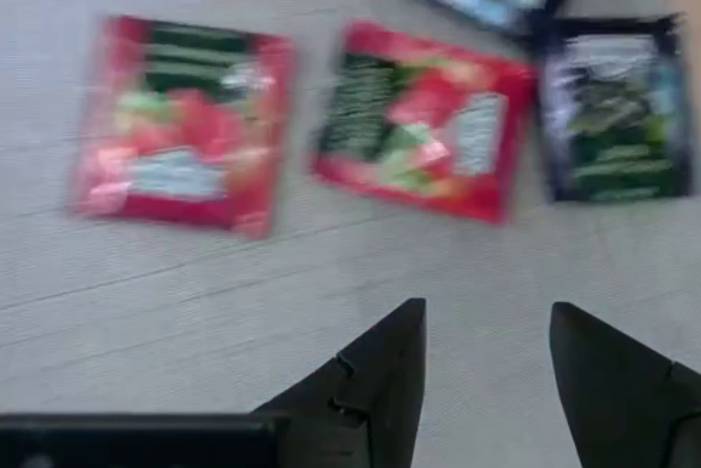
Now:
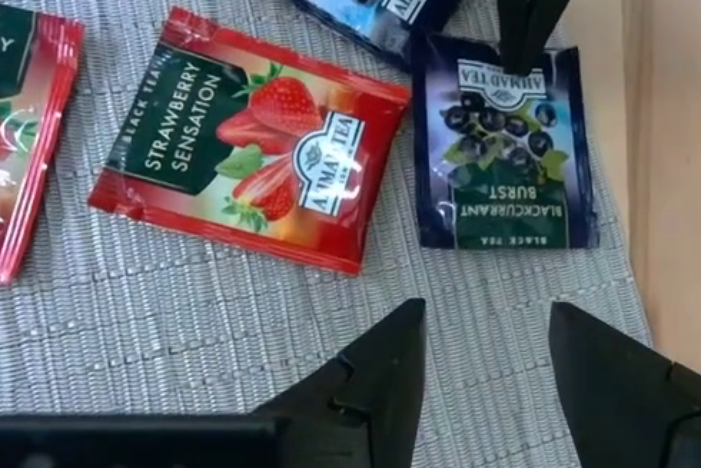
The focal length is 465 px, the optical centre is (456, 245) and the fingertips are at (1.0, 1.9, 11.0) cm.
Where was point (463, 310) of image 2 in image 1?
[586, 252]
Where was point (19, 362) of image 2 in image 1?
[261, 295]
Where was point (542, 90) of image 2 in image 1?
[648, 57]
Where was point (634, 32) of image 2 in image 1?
out of view
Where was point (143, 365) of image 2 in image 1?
[341, 297]
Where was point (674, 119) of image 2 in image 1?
out of view
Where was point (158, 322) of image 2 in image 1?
[351, 265]
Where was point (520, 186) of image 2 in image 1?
[629, 146]
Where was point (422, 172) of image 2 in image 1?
[547, 138]
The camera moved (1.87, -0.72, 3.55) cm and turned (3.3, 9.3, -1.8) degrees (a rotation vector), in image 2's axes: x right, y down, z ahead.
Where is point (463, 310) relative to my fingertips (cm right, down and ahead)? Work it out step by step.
Same point in image 1: (586, 252)
Lens distortion: small
Corrected for the turn = (586, 252) rotated by (-3.3, -9.3, 1.8) degrees = (507, 281)
Parallax in x = 507 - 463 = 44 px
Pixels from centre = 507 - 456 = 51 px
Depth = (focal length · move right - pixels from centre · move ahead) / parallax = (465 · 1.87 - 51 · 3.55) / 44 = (869.55 - 181.05) / 44 = 688.5 / 44 = 15.6 cm
Right of the camera = (x - centre x) · depth / focal length = (463 - 456) · 15.6 / 465 = 0.2 cm
Down from the camera = (y - centre y) · depth / focal length = (310 - 245) · 15.6 / 465 = 2.2 cm
Offset = (right, down, depth) - fingertips = (0.2, 2.2, 15.6) - (1.0, 1.9, 11.0) = (-0.8, 0.3, 4.6) cm
Between the fingers? no
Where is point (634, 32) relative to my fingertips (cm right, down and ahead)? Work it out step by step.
Same point in image 1: out of view, so can't triangulate
Estimated depth ≈ 18.2 cm
Right of the camera = (x - centre x) · depth / focal length = (634 - 456) · 18.2 / 465 = 7.0 cm
Down from the camera = (y - centre y) · depth / focal length = (32 - 245) · 18.2 / 465 = -8.3 cm
Offset = (right, down, depth) - fingertips = (7.0, -8.3, 18.2) - (1.0, 1.9, 11.0) = (6.0, -10.2, 7.2) cm
Between the fingers? no
